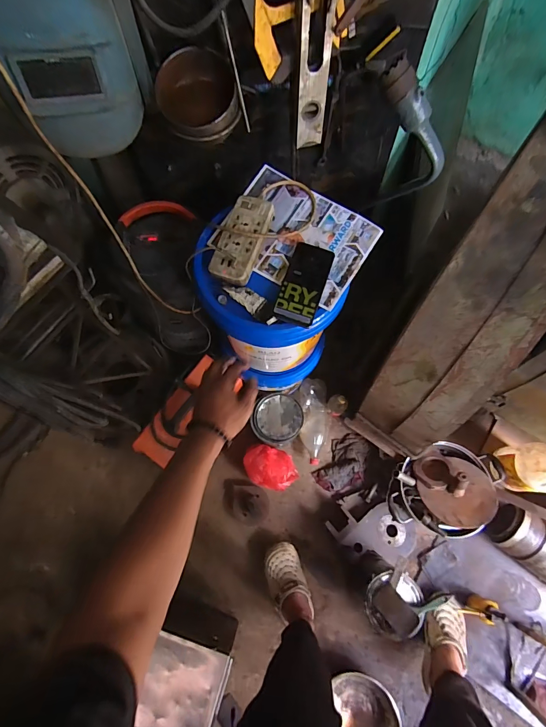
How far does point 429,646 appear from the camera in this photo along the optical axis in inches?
40.41

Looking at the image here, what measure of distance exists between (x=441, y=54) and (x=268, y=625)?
1788 mm

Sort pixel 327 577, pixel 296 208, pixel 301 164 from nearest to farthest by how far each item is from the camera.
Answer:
pixel 296 208 → pixel 301 164 → pixel 327 577

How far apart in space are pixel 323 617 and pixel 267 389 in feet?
2.609

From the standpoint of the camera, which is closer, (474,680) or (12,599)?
(474,680)

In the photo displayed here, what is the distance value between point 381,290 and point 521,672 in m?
1.360

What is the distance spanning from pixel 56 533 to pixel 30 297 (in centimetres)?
110.8

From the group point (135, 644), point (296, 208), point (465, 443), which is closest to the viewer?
point (135, 644)

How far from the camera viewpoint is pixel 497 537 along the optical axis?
1.147m

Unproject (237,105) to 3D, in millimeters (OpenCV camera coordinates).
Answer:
(-64, -468, 624)

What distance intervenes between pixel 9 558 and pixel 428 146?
5.859 feet

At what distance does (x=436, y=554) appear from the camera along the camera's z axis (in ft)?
3.908

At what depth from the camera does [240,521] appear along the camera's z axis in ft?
4.032

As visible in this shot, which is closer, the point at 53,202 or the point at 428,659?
the point at 53,202

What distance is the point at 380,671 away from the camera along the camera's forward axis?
1.102 meters

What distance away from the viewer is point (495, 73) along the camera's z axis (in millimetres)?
1722

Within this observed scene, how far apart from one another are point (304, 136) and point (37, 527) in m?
1.523

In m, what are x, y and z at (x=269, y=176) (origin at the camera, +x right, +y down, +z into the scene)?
(-0.007, -0.397, 0.727)

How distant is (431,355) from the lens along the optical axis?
752 mm

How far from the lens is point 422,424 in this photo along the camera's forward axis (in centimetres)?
87.9

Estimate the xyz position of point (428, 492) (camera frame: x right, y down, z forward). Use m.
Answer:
(0.524, 0.436, 1.162)

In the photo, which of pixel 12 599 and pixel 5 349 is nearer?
pixel 5 349

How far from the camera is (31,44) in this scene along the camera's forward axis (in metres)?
0.473
